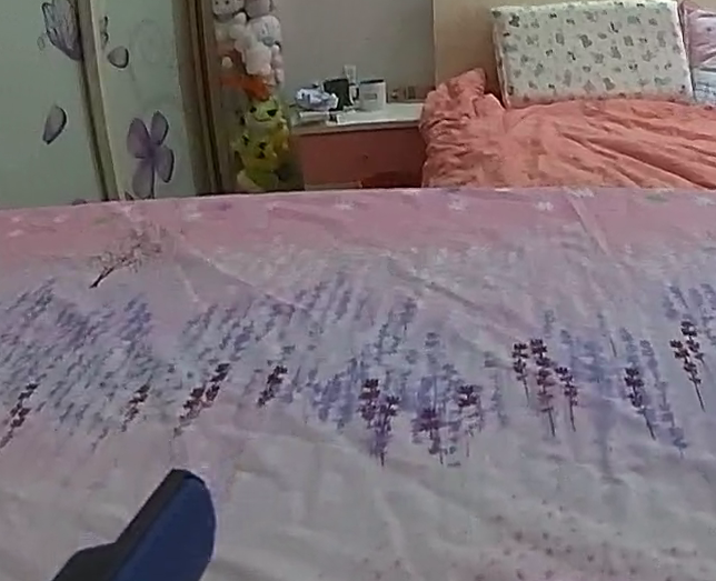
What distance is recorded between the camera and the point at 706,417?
316mm

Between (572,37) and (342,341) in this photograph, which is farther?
(572,37)

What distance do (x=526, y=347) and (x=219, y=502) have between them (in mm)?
201

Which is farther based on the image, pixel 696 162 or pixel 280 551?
pixel 696 162

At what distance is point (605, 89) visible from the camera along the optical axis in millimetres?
2096

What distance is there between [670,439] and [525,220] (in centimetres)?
30.7

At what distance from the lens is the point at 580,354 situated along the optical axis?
386 mm

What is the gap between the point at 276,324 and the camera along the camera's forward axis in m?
0.456

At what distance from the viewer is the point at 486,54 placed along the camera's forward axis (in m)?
2.312

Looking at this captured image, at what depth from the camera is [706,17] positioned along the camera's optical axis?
2.115 m

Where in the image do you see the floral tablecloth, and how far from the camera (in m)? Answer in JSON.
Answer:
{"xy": [337, 400], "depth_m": 0.370}

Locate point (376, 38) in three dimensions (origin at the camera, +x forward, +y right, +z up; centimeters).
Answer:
(244.0, 4.3, 93.8)

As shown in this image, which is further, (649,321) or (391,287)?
(391,287)

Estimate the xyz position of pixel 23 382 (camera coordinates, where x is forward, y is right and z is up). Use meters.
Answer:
(0.414, -0.225, -0.059)

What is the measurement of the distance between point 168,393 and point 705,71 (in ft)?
7.572

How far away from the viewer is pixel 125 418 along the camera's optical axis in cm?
37.1

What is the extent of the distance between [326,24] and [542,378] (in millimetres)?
2326

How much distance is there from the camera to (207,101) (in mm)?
2550
